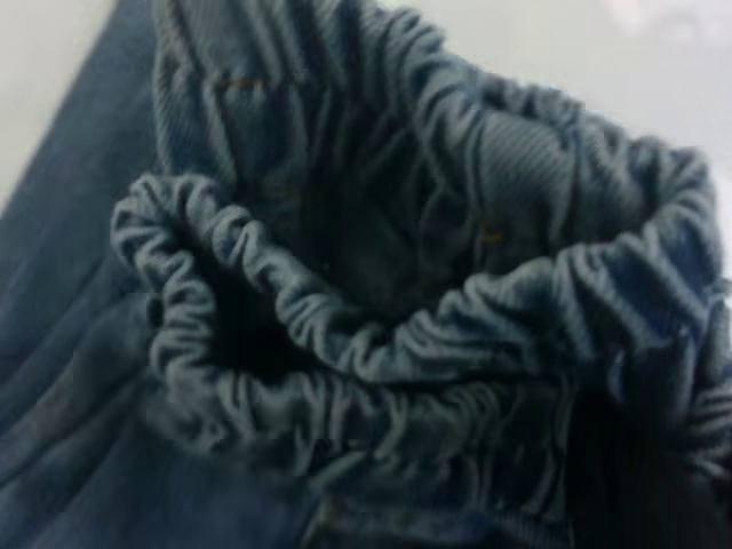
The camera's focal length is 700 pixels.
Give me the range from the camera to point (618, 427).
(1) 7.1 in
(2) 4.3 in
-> (2)
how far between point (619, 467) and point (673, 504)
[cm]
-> 1.0 cm
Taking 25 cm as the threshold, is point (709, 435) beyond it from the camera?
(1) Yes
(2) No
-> (2)
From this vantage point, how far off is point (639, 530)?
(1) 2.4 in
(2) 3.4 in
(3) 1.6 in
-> (2)
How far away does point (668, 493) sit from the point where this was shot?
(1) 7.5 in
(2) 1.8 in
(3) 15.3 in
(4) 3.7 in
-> (4)
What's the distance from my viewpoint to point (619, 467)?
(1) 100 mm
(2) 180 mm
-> (1)
